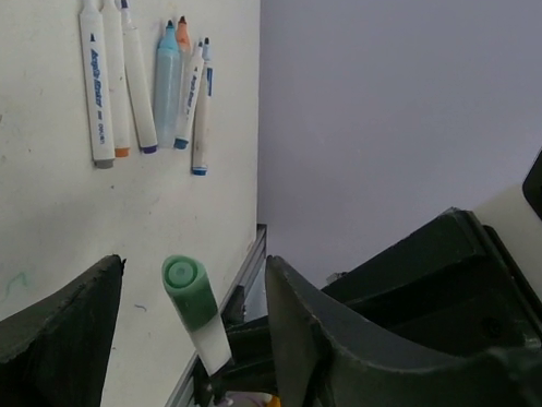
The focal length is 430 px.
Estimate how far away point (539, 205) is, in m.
0.167
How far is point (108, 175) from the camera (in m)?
0.287
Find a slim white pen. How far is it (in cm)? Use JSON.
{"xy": [92, 20], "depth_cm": 24.1}
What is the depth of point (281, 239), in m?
0.836
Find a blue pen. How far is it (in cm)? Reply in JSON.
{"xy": [201, 146], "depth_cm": 43.3}
